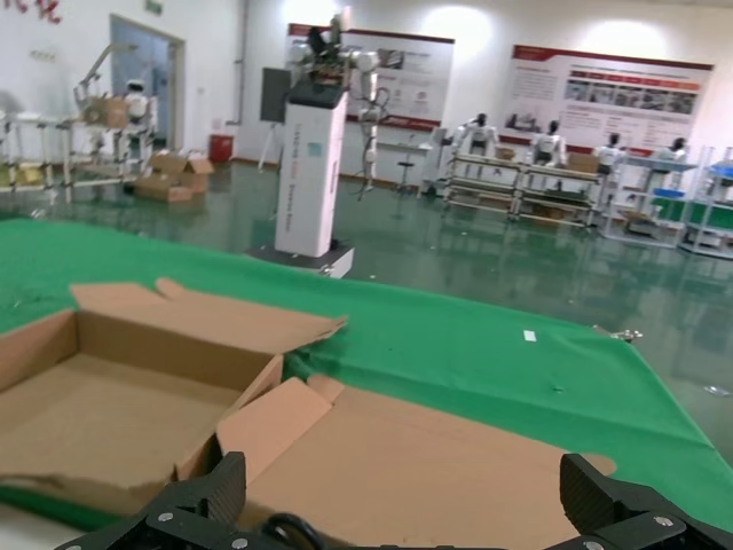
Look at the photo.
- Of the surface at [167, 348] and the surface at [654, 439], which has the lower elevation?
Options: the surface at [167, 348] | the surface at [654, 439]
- the surface at [654, 439]
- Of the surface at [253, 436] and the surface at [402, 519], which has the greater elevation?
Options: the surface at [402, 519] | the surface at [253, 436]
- the surface at [253, 436]
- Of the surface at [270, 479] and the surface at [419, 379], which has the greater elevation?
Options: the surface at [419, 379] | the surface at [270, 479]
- the surface at [270, 479]
